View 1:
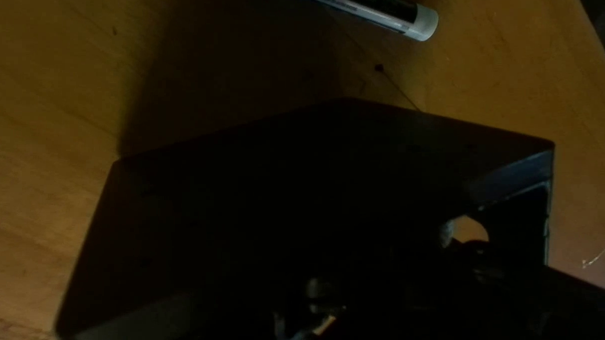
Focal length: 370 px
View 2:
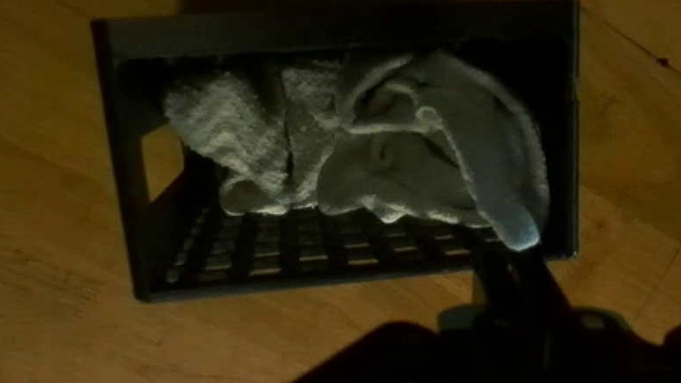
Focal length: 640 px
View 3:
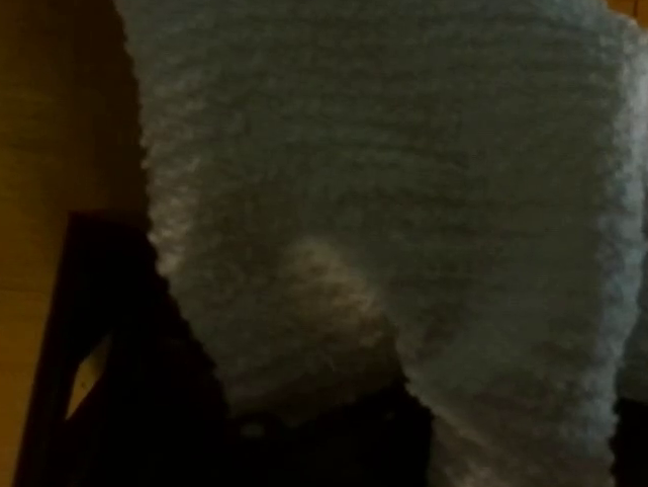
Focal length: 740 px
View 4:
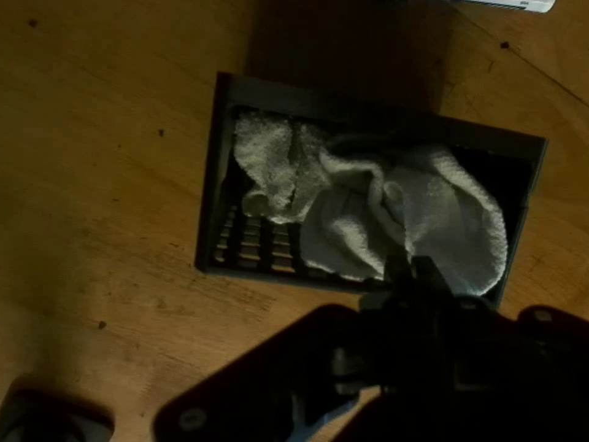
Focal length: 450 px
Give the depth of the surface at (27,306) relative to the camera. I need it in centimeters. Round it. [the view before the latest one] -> 27 centimetres
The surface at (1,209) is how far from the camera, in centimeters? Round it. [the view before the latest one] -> 27 centimetres
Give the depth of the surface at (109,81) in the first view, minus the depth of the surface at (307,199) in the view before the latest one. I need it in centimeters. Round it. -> 4 centimetres
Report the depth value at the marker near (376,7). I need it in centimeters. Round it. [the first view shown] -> 20 centimetres
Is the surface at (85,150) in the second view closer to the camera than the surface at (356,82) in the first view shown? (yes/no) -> no
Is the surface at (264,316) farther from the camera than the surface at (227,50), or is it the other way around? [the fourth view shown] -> the surface at (264,316)
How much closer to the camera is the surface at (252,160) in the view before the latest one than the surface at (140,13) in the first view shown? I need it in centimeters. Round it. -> 4 centimetres
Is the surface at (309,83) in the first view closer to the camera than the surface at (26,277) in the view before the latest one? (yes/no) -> yes
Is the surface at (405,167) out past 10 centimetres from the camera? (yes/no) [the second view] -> yes
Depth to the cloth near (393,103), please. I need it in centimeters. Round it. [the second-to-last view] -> 14 centimetres
